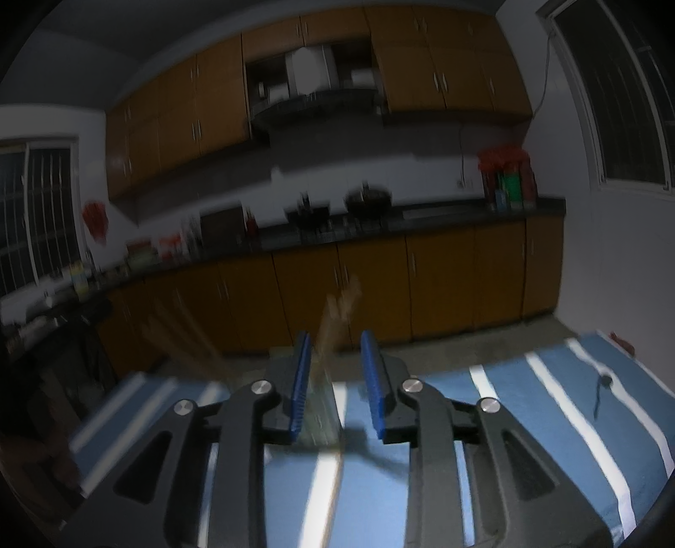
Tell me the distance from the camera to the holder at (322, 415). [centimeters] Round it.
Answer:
29 cm.
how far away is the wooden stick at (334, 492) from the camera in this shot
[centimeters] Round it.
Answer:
24 cm.
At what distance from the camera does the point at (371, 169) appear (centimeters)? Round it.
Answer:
181 cm.
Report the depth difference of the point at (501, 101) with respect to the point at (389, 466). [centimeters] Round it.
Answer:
95 cm.
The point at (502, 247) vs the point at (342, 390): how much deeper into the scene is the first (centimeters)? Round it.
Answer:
88 cm.
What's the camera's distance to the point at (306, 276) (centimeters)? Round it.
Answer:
149 cm.
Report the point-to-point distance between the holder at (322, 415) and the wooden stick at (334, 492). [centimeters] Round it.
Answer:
11 cm.
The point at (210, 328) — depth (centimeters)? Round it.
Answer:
167 cm.
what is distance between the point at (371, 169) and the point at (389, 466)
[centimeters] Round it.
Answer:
187 cm.
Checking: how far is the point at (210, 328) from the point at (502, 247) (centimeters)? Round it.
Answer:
200 cm.
